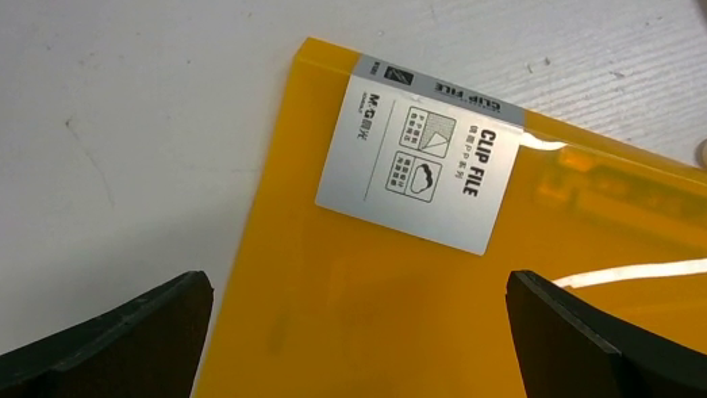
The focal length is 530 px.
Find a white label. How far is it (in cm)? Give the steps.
Pixel: (419, 163)
Endpoints: (336, 128), (507, 183)
Size in the image = sqrt((507 - 336)^2 + (183 - 128)^2) = 180 px
True size: about 6.9 cm
Depth = focal length * true size / size in the image = 530 * 6.9 / 180 = 20.3 cm
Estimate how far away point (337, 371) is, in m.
0.222
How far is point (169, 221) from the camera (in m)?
0.221
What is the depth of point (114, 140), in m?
0.219
